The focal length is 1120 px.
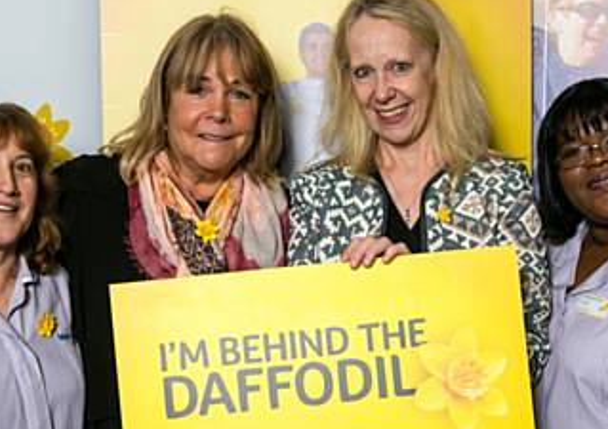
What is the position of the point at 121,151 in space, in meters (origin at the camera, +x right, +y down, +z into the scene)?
(-0.41, -0.14, 2.52)

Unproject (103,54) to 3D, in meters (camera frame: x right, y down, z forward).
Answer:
(-0.51, -0.41, 2.89)

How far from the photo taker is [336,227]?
2.33 meters

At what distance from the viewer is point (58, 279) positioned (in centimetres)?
226

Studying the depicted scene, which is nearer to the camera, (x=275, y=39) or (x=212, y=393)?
(x=212, y=393)

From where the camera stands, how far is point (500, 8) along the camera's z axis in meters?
2.86

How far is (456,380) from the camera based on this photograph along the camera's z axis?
2093mm

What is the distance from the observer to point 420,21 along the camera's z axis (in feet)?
7.91

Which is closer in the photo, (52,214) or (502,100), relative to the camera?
(52,214)

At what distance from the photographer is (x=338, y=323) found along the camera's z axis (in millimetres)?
2119

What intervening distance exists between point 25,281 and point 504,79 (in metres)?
1.34

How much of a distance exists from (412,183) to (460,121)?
166 millimetres

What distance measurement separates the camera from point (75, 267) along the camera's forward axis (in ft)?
7.62

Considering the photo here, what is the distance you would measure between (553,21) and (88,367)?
1.48 meters

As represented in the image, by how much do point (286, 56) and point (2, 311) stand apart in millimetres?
1123

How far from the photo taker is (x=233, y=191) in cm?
247

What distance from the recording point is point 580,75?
9.41ft

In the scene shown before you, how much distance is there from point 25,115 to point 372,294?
76 cm

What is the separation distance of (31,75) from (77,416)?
47.5 inches

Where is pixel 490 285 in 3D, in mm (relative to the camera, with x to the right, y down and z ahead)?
(353, 133, 2097)

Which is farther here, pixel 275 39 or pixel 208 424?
pixel 275 39
